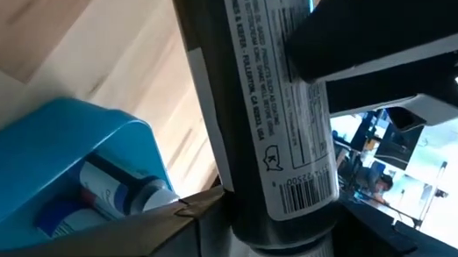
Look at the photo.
The bottle near (66, 217) — how much sideways and how much up or down to line up (millimeters)?
Left by 146 mm, then down by 62 mm
Please estimate how far the bottle near (66, 217) lies ahead of the gripper tips along its pointing axis. (in millimeters)
75 mm
